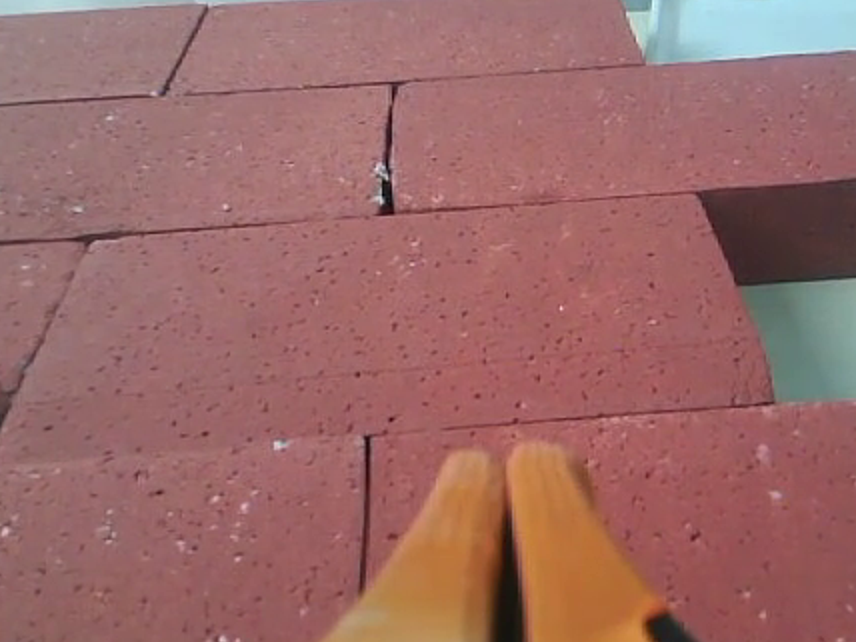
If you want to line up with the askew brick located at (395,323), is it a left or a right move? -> Left.
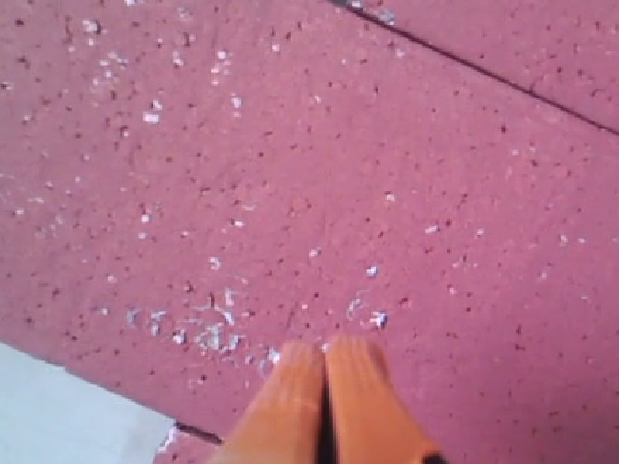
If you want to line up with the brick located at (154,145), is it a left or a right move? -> Left.
